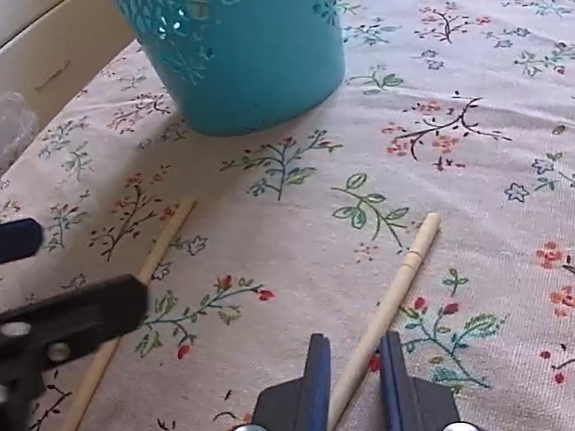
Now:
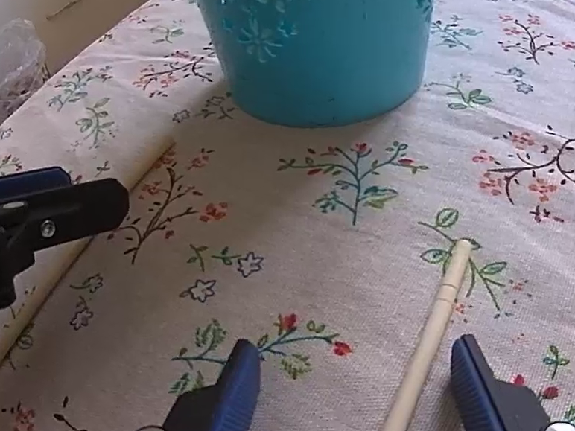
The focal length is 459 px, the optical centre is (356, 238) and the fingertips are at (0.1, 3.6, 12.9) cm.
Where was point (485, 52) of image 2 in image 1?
[402, 43]
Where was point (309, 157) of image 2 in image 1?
[245, 156]
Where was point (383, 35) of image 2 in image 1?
[288, 42]
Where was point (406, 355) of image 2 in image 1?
[318, 294]
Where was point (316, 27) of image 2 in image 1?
[229, 47]
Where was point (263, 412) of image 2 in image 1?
[203, 354]
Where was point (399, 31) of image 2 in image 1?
[302, 37]
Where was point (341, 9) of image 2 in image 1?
[245, 28]
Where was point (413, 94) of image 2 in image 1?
[334, 90]
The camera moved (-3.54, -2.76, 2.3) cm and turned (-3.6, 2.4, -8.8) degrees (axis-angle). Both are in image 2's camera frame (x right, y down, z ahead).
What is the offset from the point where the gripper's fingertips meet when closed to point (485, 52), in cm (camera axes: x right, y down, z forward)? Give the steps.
Match in image 1: (402, 43)
Lens distortion: too large to triangulate
Estimated depth ≈ 23.3 cm
Right of the camera ≈ 7.2 cm
Down from the camera ≈ -10.3 cm
Offset = (right, down, depth) - fingertips = (7.2, -10.3, 23.3) - (0.1, 3.6, 12.9) = (7.1, -13.9, 10.4) cm
Between the fingers? no
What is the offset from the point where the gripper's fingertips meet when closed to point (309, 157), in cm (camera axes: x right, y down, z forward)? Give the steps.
Match in image 1: (245, 156)
Lens distortion: small
With the camera's turn undone = (245, 156) rotated by (3.6, -2.4, 8.8) degrees = (239, 107)
Disparity in x = 239 - 309 = -70 px
Pixels from centre = 239 - 356 = -117 px
Depth = (focal length * move right - pixels from centre * move ahead) / disparity = (459 * (-3.54) - (-117) * 2.3) / (-70) = (-1624.86 - (-269.1)) / (-70) = -1355.76 / (-70) = 19.4 cm
Right of the camera = (x - centre x) * depth / focal length = (309 - 356) * 19.4 / 459 = -2.0 cm
Down from the camera = (y - centre y) * depth / focal length = (157 - 238) * 19.4 / 459 = -3.4 cm
Offset = (right, down, depth) - fingertips = (-2.0, -3.4, 19.4) - (0.1, 3.6, 12.9) = (-2.1, -7.0, 6.5) cm
Between the fingers? no
